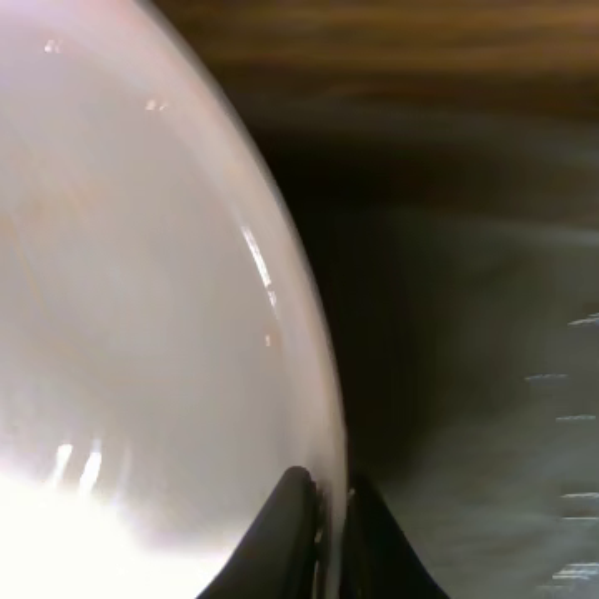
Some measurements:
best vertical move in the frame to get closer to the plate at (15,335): up
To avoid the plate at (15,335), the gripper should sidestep right.
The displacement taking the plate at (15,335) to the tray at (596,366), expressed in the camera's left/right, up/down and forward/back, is 11.9 centimeters to the right, 0.4 centimeters down and 1.9 centimeters back.
